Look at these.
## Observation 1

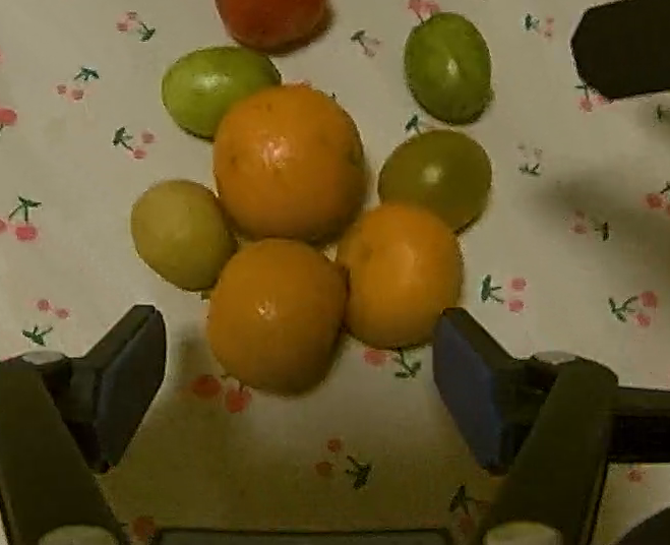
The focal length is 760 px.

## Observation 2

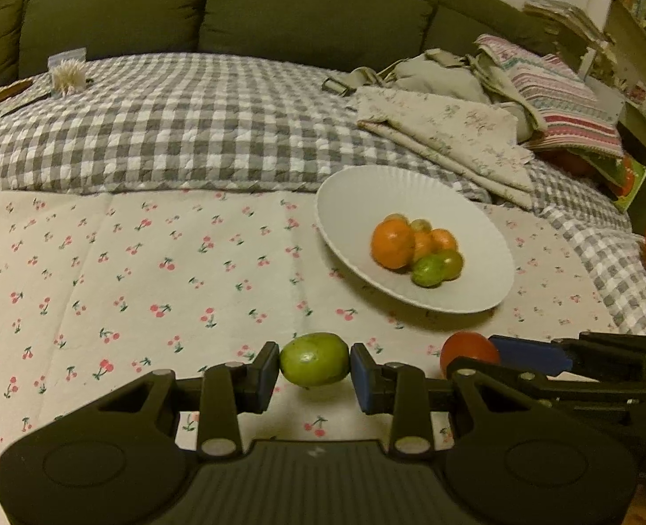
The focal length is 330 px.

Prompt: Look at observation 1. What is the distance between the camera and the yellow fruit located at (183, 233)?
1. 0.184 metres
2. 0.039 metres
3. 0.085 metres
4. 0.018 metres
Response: 1

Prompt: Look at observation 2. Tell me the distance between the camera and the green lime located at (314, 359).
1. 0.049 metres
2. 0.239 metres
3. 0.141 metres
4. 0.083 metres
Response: 3

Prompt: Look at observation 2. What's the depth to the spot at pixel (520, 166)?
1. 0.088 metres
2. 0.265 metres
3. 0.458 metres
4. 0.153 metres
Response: 3

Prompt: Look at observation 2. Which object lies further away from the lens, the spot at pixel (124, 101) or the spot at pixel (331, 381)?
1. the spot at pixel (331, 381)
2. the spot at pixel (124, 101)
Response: 2

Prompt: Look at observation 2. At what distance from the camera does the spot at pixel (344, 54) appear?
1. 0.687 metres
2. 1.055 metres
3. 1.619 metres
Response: 1

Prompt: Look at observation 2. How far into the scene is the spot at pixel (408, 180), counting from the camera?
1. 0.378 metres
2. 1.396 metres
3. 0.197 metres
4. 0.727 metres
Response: 1

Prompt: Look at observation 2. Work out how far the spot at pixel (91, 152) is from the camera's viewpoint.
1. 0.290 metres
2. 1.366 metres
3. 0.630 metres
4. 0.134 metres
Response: 1

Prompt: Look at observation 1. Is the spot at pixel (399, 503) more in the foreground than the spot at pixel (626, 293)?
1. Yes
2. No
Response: 1

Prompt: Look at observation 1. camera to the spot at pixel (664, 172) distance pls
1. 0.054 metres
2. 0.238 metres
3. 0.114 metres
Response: 2

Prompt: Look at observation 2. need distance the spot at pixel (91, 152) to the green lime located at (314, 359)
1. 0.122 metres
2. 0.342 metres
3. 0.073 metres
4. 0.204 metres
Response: 2

